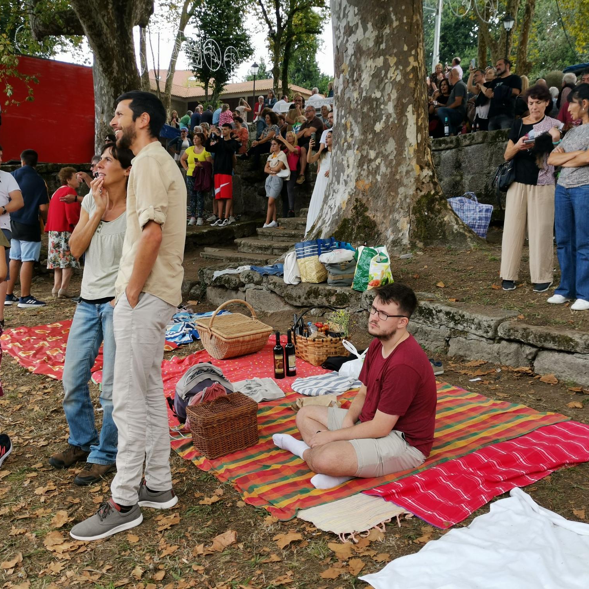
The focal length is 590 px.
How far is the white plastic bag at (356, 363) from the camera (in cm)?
546.5
